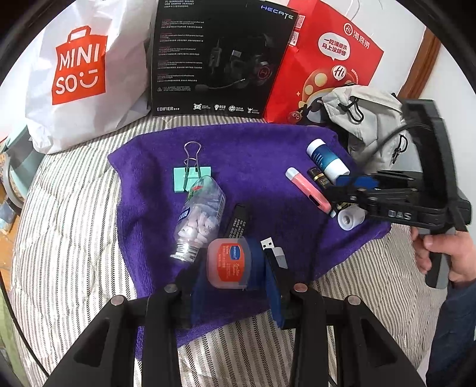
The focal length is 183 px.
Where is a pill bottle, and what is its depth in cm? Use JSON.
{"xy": [201, 214], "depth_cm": 15.1}
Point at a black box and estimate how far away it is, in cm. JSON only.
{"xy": [220, 57], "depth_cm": 21.0}
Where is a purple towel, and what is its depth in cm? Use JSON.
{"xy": [253, 155], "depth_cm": 25.4}
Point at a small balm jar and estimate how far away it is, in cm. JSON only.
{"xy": [228, 262], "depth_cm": 10.6}
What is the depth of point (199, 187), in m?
0.160
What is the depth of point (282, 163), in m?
0.259
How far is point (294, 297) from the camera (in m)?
0.073
